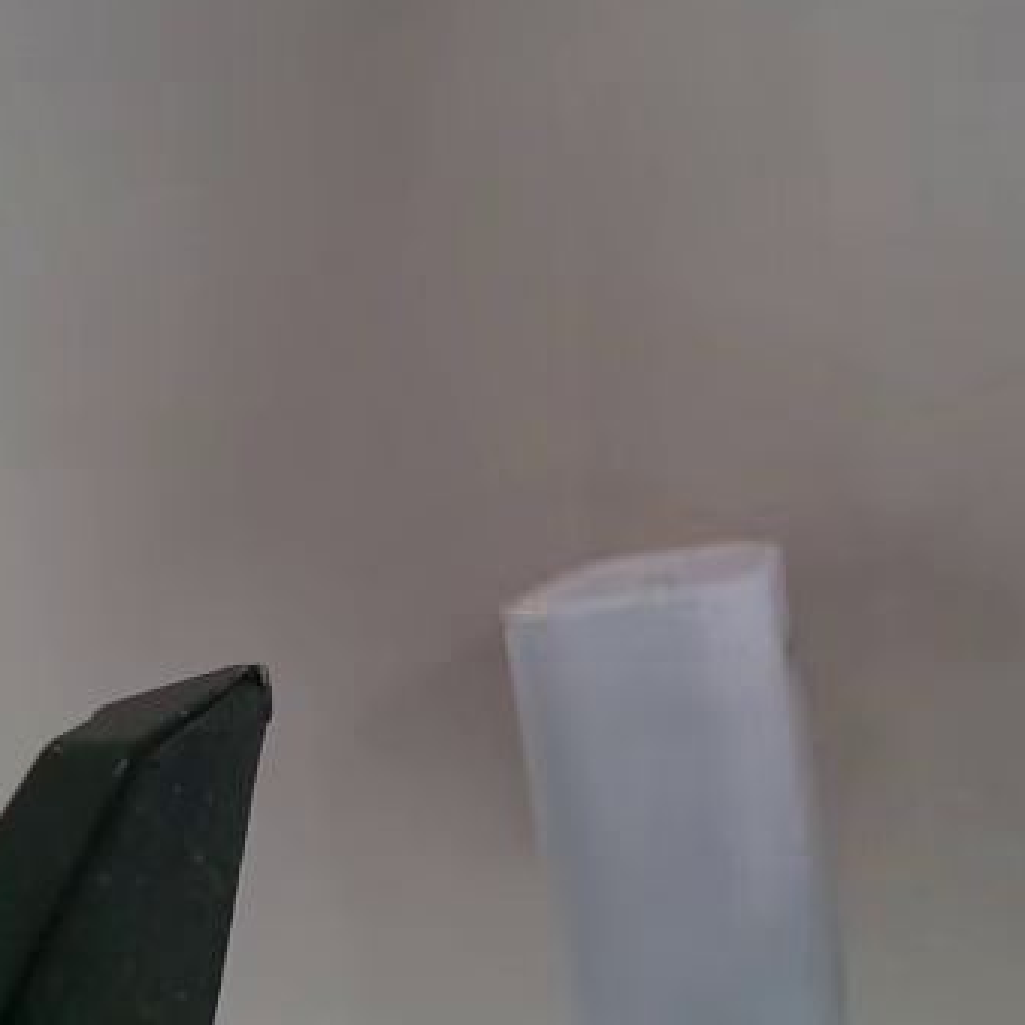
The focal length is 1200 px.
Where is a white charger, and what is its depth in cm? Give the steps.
Position in the image: (675, 848)
Edge pixels: (560, 906), (820, 866)
Span in pixels = √((820 - 560)² + (906 - 866)²) = 263 px
Physical span ≈ 2.1 cm
Distance = focal length · physical span / span in pixels = 1200 · 2.1 / 263 = 9.6 cm
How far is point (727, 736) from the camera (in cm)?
9.4
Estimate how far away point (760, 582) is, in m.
0.094
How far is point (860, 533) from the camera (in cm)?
11.0
